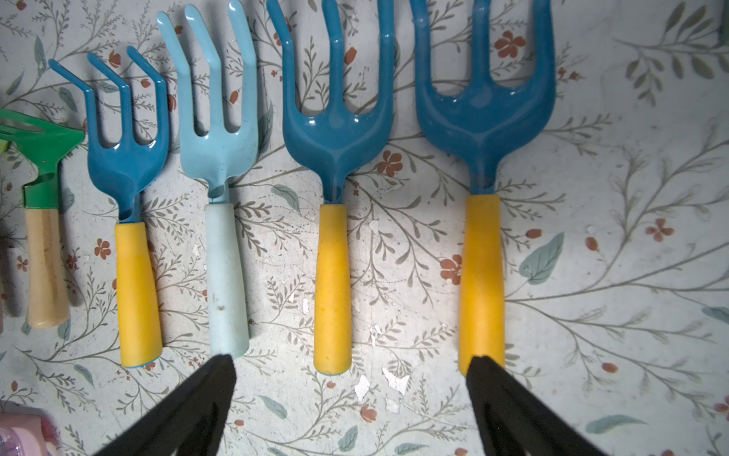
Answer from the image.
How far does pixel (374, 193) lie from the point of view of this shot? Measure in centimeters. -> 17 centimeters
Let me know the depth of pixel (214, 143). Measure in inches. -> 7 inches
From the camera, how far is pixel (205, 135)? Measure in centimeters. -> 19 centimeters
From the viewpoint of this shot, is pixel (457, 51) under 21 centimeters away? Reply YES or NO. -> YES
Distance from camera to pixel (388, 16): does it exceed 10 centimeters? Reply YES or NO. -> YES
